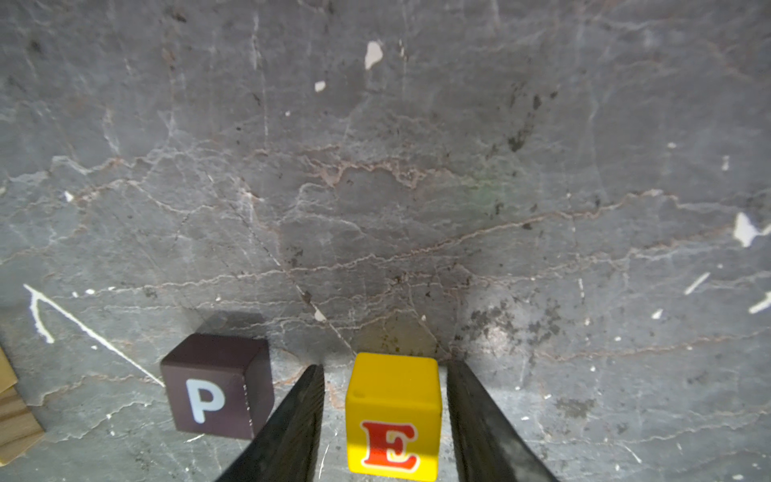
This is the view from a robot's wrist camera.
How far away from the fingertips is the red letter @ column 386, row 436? 1.6 cm.
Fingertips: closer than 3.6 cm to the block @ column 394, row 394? Yes.
